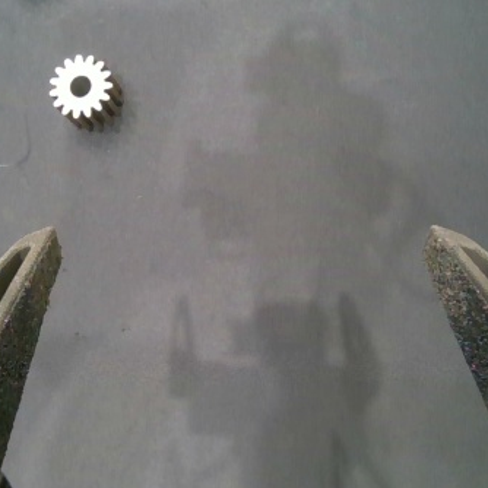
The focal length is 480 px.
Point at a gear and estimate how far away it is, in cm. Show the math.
Location: (85, 92)
Endpoints: (62, 67), (112, 118)
Apparent span = sqrt((112 - 62)^2 + (118 - 67)^2) = 71 px
Real span ≈ 4.4 cm
Distance from the camera = focal length * real span / apparent span = 480 * 4.4 / 71 = 29.7 cm
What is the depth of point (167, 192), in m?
0.32
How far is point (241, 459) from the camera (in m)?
0.30
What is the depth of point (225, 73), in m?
0.32
